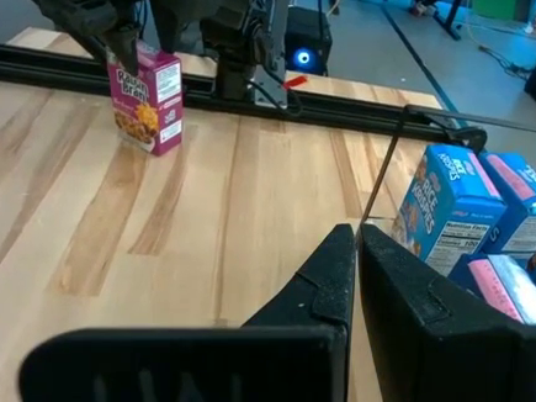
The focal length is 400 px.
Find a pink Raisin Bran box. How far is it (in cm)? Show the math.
Pixel: (146, 93)
Edge pixels: (142, 42), (152, 153)
Size in pixels = sqrt((152 - 142)^2 + (153 - 42)^2) = 111 px
Real size: about 13.0 cm
Depth = focal length * real size / size in pixels = 400 * 13.0 / 111 = 46.8 cm
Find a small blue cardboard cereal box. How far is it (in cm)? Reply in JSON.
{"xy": [452, 209], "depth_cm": 28.6}
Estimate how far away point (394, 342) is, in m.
0.072
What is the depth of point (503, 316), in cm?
6.0
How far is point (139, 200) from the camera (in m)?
0.436
